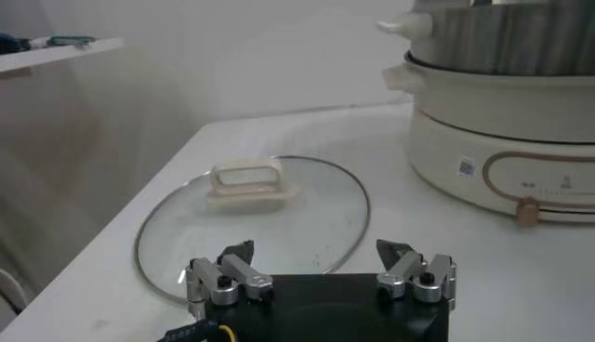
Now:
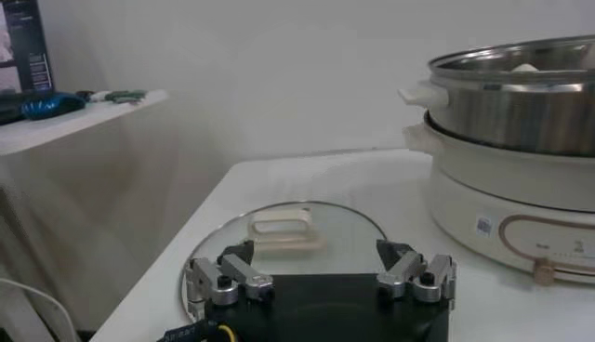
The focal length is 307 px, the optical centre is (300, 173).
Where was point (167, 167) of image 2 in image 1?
[131, 129]
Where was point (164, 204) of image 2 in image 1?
[129, 170]
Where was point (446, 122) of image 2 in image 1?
[430, 53]
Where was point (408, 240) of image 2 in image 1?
[386, 190]
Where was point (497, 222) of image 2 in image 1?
[481, 162]
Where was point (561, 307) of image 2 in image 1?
[544, 247]
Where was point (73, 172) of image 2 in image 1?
[24, 136]
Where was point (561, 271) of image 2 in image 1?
[546, 211]
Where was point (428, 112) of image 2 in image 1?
[409, 52]
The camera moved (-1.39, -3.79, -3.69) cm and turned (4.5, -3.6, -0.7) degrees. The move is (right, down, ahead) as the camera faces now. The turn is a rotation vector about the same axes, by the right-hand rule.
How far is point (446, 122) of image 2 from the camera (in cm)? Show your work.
Same point in image 1: (430, 53)
Lens distortion: small
Corrected for the turn = (430, 53) rotated by (-4.5, 3.6, 0.7) degrees = (451, 79)
Disparity in y = 79 - 122 = -43 px
Pixels from centre = 79 - 173 = -94 px
Depth = (focal length * move down - pixels from centre * move ahead) / disparity = (307 * (-3.79) - (-94) * (-3.69)) / (-43) = (-1163.53 - 346.86) / (-43) = -1510.39 / (-43) = 35.1 cm
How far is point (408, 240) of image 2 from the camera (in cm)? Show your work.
Same point in image 1: (386, 190)
Lens distortion: small
Corrected for the turn = (386, 190) rotated by (-4.5, 3.6, 0.7) degrees = (408, 216)
Disparity in y = 216 - 240 = -24 px
Pixels from centre = 216 - 173 = 43 px
Depth = (focal length * move down - pixels from centre * move ahead) / disparity = (307 * (-3.79) - 43 * (-3.69)) / (-24) = (-1163.53 - (-158.67)) / (-24) = -1004.86 / (-24) = 41.9 cm
